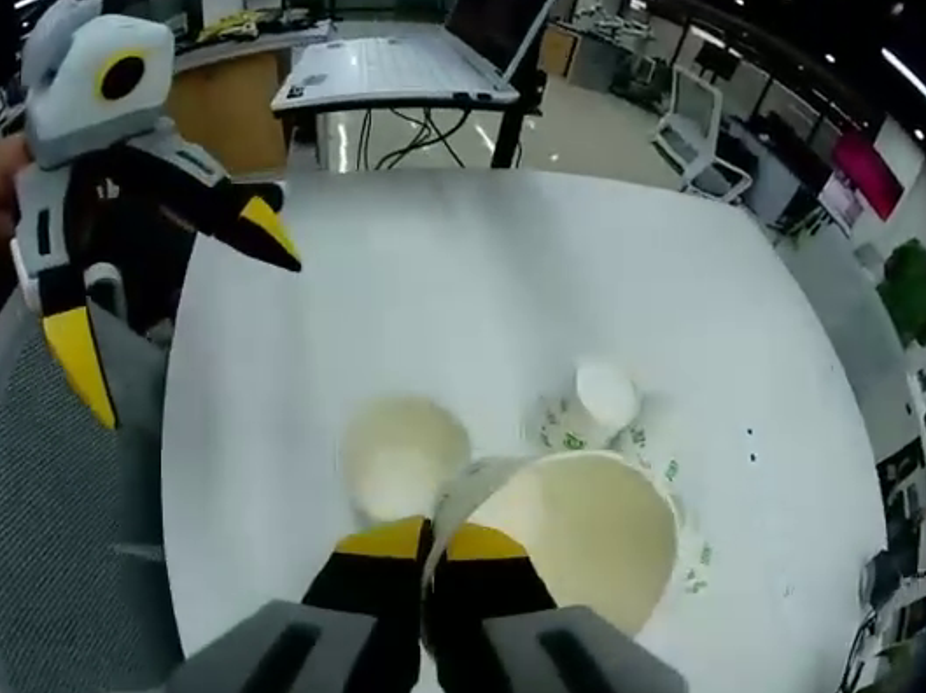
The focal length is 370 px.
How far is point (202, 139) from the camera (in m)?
1.31
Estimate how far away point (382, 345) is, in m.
0.32
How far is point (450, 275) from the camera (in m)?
0.38
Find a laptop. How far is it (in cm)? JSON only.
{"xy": [459, 63], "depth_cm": 38.7}
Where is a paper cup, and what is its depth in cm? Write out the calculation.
Location: (405, 445)
Opposite edges: (342, 466), (470, 446)
Apparent size = √((470 - 342)² + (466 - 446)²) = 130 px
Actual size ≈ 6.8 cm
Distance from the camera = focal length × actual size / apparent size = 370 × 6.8 / 130 = 19.4 cm
